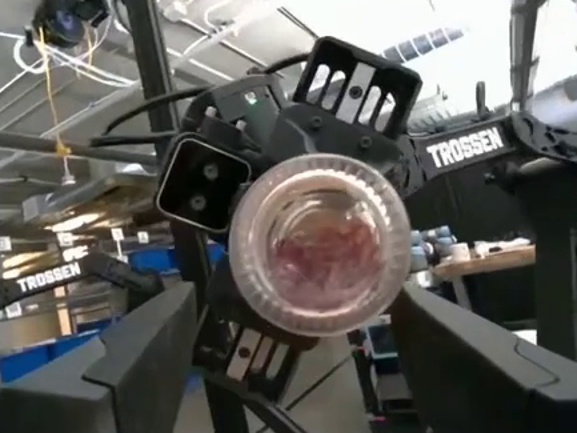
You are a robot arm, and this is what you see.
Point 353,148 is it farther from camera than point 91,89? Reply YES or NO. NO.
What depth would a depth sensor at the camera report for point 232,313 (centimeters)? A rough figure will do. 20 centimetres.
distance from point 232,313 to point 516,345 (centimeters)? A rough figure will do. 15 centimetres.
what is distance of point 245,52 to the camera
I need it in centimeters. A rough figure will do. 397 centimetres.
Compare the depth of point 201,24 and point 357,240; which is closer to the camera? Point 357,240.
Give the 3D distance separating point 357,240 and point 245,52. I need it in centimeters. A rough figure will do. 418 centimetres.
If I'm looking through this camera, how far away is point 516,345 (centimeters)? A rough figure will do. 7 centimetres.
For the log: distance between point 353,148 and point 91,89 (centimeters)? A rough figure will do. 424 centimetres.
